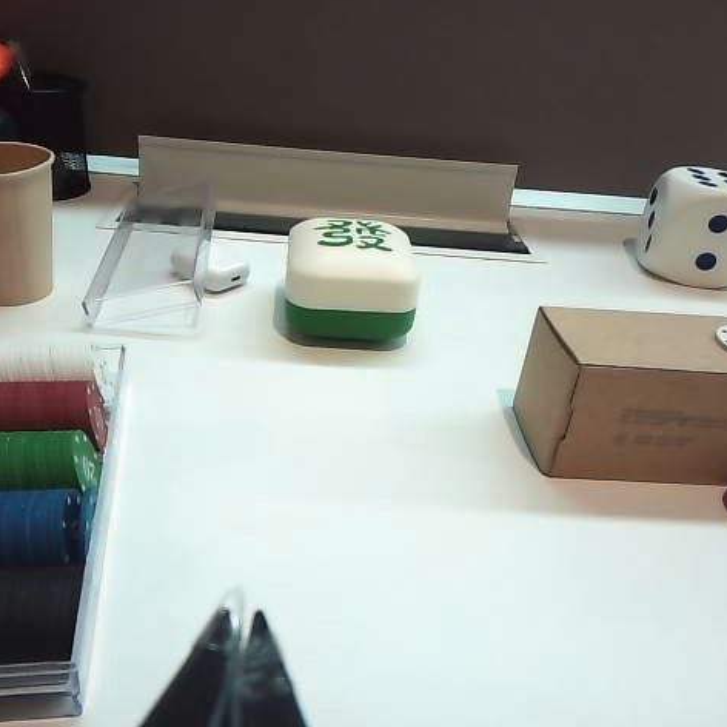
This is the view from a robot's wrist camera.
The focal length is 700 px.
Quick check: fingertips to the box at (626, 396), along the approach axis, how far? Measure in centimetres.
22.3 cm

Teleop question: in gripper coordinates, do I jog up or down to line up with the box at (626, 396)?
Down

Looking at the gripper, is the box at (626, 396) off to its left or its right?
Right

